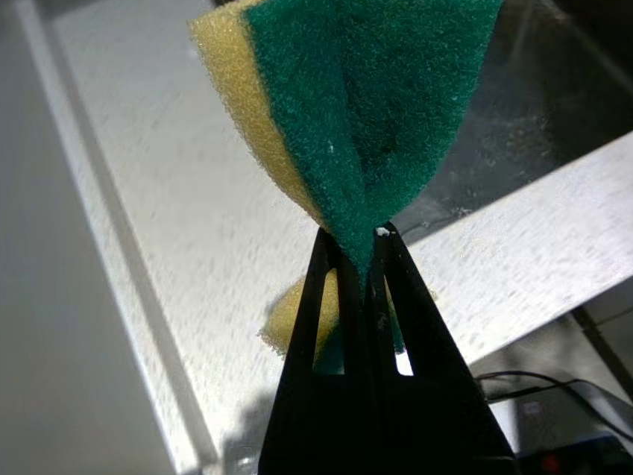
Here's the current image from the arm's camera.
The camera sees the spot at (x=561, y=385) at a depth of 105.8 cm.
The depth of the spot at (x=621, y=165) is 38.3 cm.
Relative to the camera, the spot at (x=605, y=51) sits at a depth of 68.0 cm.
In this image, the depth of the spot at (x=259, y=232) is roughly 39.4 cm.
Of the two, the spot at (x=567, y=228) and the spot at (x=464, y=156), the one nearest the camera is the spot at (x=567, y=228).
